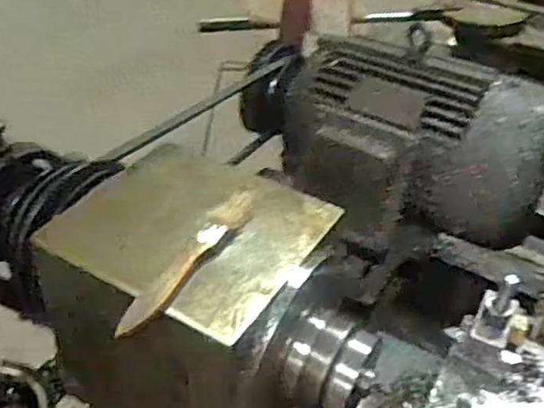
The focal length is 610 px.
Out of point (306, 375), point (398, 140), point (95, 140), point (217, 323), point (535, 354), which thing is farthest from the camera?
point (95, 140)

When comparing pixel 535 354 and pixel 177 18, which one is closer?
pixel 535 354

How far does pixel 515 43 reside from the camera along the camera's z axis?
120.3cm

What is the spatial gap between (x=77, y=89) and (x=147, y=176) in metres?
0.69

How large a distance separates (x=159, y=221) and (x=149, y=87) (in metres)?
0.78

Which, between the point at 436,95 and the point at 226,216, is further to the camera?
the point at 436,95

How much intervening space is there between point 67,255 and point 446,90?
0.44m

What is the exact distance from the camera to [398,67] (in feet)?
2.25

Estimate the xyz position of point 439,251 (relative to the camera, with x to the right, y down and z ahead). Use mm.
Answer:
(240, 68, 879)

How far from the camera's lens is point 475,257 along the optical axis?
896 millimetres

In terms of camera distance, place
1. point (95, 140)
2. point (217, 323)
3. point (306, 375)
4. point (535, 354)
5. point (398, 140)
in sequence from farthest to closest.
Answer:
point (95, 140)
point (398, 140)
point (535, 354)
point (306, 375)
point (217, 323)

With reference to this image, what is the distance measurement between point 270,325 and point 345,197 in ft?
1.00

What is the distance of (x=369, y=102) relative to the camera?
67.8cm

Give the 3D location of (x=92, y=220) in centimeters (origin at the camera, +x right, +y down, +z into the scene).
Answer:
(-13.2, 1.2, 45.2)

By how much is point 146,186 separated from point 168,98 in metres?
0.74

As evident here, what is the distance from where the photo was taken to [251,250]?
427 mm

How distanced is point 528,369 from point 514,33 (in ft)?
3.03

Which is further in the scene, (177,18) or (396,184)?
(177,18)

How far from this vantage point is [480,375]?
0.47 metres

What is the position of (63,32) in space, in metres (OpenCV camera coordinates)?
(-0.366, -0.300, 1.074)

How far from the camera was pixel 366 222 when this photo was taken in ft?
2.22

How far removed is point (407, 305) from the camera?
3.472ft

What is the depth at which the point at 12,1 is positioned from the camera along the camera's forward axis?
1.01 metres
